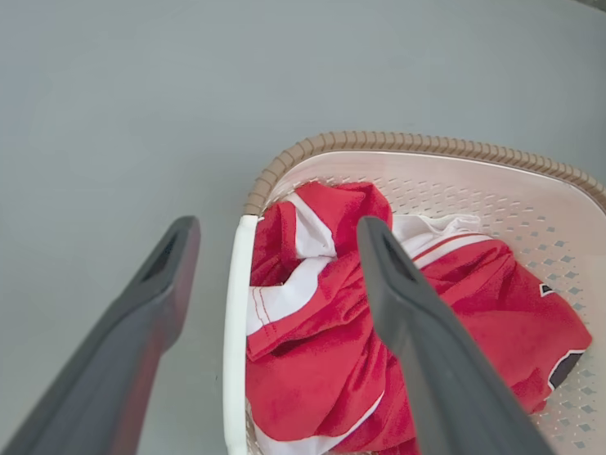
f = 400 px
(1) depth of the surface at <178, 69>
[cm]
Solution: Approximately 35.1 centimetres.
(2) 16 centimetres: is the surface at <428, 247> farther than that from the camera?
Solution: Yes.
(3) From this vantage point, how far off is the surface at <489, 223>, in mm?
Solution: Approximately 344 millimetres.
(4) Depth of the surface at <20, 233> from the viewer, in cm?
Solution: Approximately 28.2 centimetres.
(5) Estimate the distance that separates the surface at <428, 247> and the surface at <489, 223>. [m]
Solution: Approximately 0.054 metres.
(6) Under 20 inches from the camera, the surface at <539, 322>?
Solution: Yes.
